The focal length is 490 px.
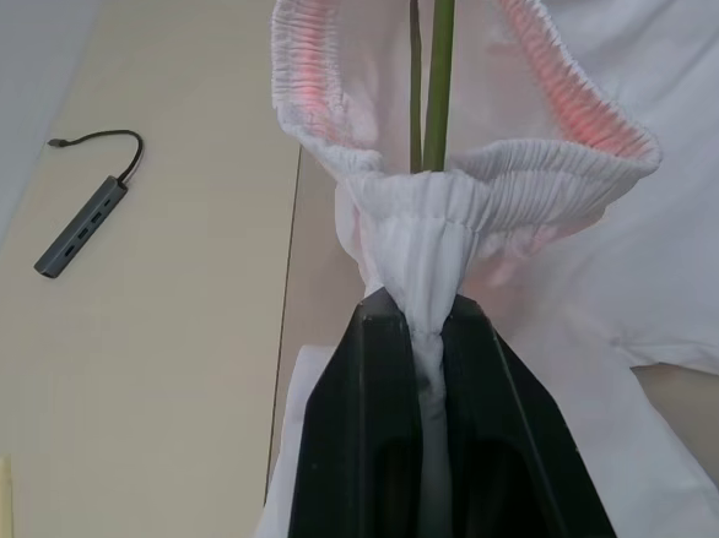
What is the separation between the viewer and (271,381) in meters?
0.30

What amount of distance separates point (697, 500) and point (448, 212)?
18.3 cm

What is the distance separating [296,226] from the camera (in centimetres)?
35.6

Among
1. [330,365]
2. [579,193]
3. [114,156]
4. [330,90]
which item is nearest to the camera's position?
[330,365]

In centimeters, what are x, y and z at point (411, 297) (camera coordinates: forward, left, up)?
(7.6, -0.8, -0.4)

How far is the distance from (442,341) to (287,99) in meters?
0.09

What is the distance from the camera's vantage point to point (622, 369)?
212mm

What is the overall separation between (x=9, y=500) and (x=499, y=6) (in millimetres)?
442

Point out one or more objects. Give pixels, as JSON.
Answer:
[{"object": "thin olive wire hanger", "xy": [437, 82]}]

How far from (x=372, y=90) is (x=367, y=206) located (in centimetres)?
7.6

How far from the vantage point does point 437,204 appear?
0.248ft

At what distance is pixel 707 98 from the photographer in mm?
258

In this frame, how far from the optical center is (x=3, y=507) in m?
0.35

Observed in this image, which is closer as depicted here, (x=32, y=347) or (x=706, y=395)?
(x=706, y=395)

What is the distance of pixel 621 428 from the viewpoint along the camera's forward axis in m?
0.20

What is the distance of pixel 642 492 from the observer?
189 mm

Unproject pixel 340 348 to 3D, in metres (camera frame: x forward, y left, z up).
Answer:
(0.073, 0.003, -0.012)

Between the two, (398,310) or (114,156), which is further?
(114,156)
